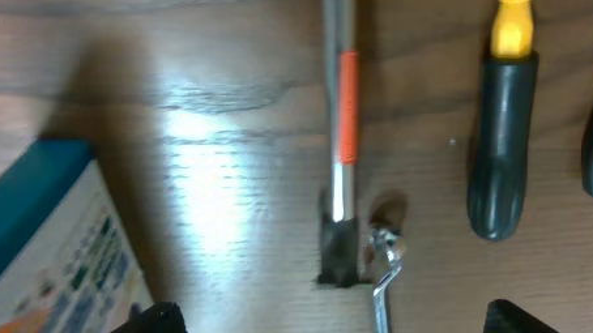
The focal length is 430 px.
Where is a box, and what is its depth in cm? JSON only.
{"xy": [30, 281], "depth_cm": 11.9}
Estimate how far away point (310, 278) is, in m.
0.20
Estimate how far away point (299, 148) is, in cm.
16.5
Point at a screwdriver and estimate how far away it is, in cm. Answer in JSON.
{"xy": [511, 62], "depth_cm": 13.6}
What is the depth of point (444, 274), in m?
0.21
